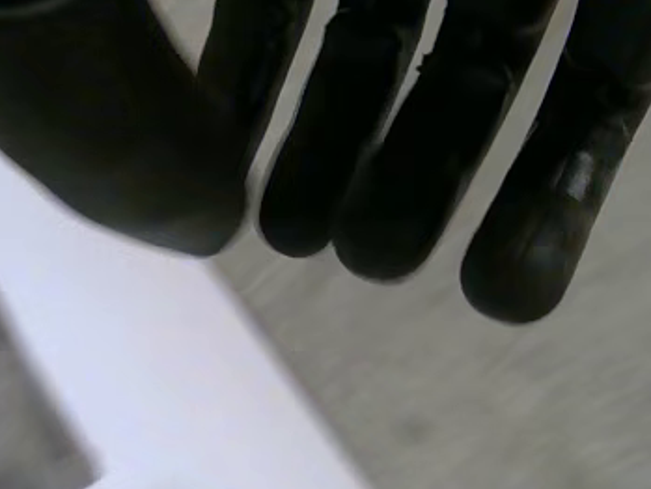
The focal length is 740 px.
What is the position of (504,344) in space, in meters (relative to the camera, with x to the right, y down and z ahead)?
(0.152, 0.086, 0.629)

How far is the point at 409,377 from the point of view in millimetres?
664

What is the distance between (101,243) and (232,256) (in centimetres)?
15.4

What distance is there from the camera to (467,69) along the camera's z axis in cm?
12.6

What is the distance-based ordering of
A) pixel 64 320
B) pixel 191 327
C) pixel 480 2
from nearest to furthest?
pixel 480 2 → pixel 64 320 → pixel 191 327

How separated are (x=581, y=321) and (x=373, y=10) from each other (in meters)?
0.515

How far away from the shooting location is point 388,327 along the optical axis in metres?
0.674

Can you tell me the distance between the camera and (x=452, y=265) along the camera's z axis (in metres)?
0.653

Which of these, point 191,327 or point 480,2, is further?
point 191,327

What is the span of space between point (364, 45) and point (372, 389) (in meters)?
0.566

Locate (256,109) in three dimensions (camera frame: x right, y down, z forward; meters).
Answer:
(-0.014, -0.026, 0.147)

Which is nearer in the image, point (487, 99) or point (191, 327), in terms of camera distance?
point (487, 99)

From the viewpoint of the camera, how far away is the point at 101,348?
0.530m

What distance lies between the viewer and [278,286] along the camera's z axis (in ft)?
2.385

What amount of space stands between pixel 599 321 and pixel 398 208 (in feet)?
1.731

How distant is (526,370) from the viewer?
2.033ft

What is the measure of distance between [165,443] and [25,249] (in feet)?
0.607

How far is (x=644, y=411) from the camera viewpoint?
57.9cm

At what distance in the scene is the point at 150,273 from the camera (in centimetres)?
66.2

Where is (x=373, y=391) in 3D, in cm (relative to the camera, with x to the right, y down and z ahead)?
(4.5, 13.6, 67.7)

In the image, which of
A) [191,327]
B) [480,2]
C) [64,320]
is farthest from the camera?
[191,327]

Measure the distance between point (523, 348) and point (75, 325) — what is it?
1.190ft

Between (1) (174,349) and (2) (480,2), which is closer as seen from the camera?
(2) (480,2)
